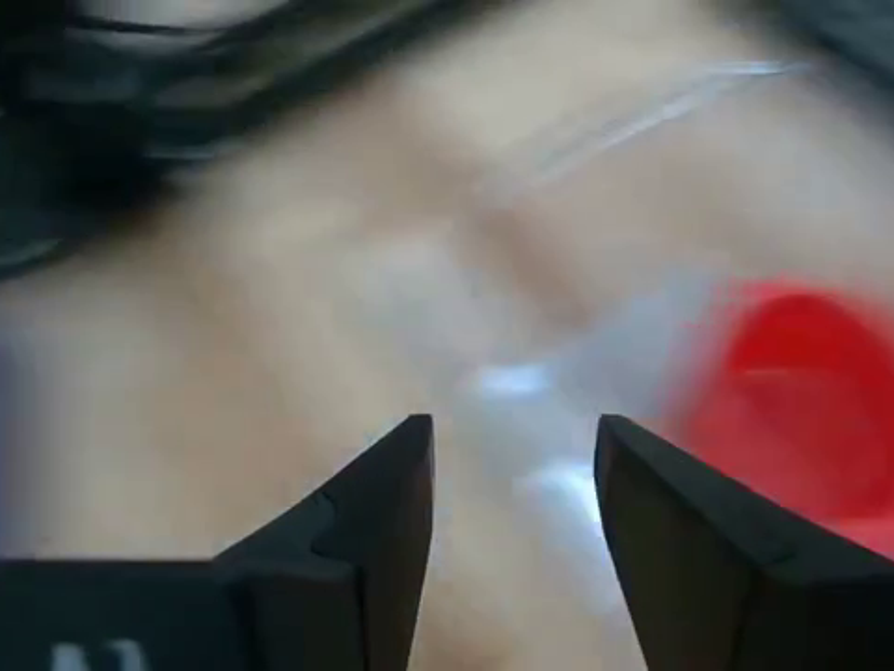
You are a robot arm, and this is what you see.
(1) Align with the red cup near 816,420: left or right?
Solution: right
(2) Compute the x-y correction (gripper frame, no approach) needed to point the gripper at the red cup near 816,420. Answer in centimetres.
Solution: right 13.6 and down 6.3
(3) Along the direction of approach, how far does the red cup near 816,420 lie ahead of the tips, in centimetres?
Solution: 12.5
